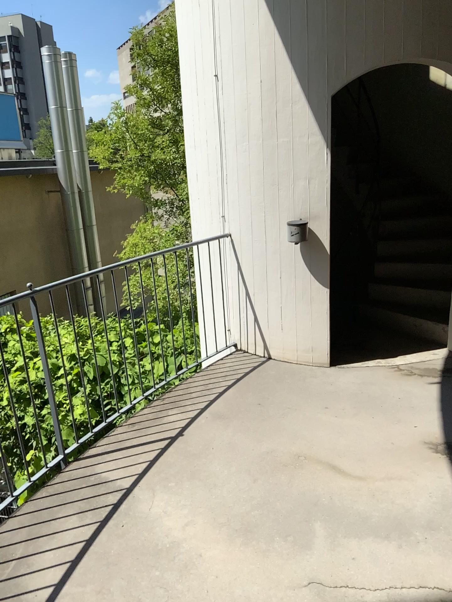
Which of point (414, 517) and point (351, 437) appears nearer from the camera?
point (414, 517)

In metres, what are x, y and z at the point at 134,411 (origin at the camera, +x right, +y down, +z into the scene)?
(-0.60, 0.78, 3.33)

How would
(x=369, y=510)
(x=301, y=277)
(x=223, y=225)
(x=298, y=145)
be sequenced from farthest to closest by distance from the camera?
(x=223, y=225), (x=301, y=277), (x=298, y=145), (x=369, y=510)

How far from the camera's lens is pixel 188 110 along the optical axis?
4250mm

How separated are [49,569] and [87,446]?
870 millimetres

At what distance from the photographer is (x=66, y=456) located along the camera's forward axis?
2.84 metres

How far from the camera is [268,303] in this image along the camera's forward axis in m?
4.03

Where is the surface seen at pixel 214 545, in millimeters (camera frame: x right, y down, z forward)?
(-46, 1084, 2164)

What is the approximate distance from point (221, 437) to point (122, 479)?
0.64 m

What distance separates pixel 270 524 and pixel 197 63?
134 inches

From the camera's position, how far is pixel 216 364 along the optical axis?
13.4 ft

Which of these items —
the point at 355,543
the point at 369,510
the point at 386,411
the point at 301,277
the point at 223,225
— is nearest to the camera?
the point at 355,543

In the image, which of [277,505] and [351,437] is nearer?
[277,505]

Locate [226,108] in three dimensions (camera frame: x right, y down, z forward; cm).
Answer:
(1, -144, 388)

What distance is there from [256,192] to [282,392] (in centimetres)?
152

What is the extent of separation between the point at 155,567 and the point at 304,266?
2.36m

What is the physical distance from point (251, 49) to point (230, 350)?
2.37 metres

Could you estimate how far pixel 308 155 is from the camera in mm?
3570

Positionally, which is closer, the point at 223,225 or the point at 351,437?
the point at 351,437

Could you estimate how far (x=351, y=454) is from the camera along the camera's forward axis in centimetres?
278

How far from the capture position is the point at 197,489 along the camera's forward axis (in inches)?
100

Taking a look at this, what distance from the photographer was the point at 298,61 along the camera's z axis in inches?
135

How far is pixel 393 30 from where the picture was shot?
327cm
